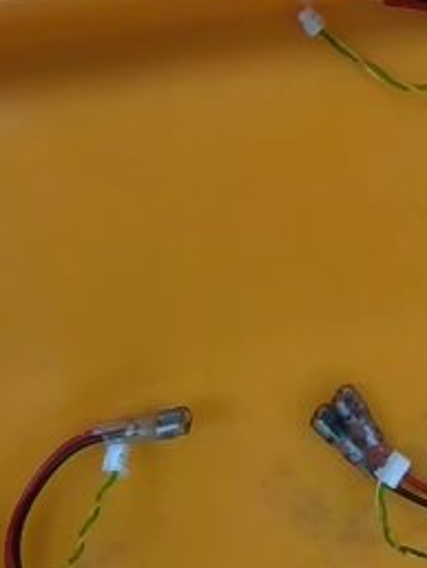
What's the depth to the point at 352,40?
19.9 centimeters.
What's the distance between the point at 352,40 and the point at 228,43?
2.9 centimeters.
Does the point at 60,171 fall at a range of less than 9 centimeters from the camera? Reply YES or NO.
NO.
please estimate depth for the point at 399,460
21.8 centimeters.
10 centimeters — is the point at 253,438 closer than that to the camera? Reply YES or NO.
NO.
What distance is the point at 264,438 from the camera at?
22.7 centimeters.
